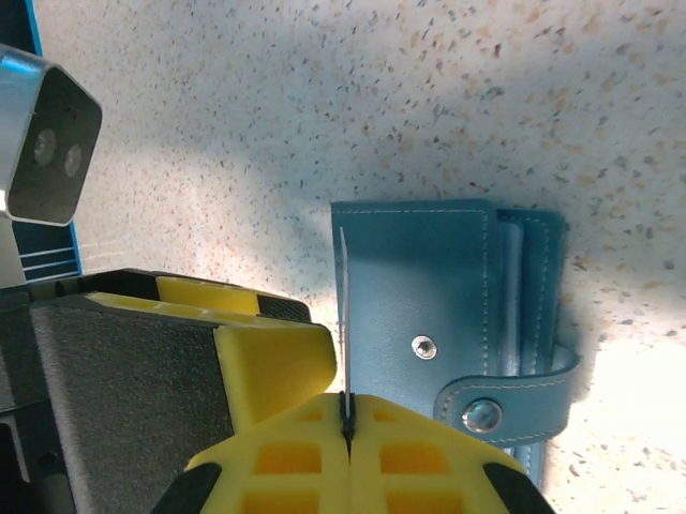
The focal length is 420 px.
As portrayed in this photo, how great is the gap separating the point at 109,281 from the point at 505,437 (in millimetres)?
149

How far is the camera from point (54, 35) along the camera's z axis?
16.92 inches

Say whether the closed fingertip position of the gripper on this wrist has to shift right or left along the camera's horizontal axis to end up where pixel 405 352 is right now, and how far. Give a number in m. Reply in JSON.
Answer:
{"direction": "right", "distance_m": 0.021}

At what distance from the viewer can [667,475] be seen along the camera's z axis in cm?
11.7

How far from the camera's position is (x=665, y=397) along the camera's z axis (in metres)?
0.11

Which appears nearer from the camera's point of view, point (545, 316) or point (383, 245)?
point (545, 316)

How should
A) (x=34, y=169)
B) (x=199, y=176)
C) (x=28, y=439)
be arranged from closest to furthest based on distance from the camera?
1. (x=28, y=439)
2. (x=34, y=169)
3. (x=199, y=176)

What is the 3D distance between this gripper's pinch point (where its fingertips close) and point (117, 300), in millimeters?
62

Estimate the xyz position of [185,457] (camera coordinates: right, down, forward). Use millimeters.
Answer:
(-34, 42, 89)

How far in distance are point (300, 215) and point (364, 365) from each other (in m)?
0.08

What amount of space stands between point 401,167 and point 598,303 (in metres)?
0.08

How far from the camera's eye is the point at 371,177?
170 mm

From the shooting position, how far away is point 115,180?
386mm

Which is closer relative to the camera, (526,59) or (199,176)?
(526,59)

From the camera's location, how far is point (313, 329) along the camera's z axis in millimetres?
111

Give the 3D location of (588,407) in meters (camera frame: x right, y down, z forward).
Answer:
(0.075, 0.045, 0.128)

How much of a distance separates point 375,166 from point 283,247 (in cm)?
7.7

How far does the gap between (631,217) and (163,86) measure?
0.28 m

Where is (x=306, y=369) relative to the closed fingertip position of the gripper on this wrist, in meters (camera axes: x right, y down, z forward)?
(-0.011, -0.007, 0.014)

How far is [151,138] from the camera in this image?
31.2 centimetres

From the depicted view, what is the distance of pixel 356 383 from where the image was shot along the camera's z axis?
17.5cm

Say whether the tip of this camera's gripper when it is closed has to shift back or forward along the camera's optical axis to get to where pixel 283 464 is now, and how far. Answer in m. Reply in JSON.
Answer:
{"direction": "back", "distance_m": 0.022}

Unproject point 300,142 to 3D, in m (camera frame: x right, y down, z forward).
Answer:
(-0.020, -0.055, 0.196)

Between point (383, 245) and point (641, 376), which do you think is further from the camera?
point (383, 245)

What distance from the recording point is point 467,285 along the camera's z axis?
13.1cm

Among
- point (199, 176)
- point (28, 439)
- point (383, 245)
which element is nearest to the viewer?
point (28, 439)

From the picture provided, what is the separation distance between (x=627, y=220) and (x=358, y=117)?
0.10 metres
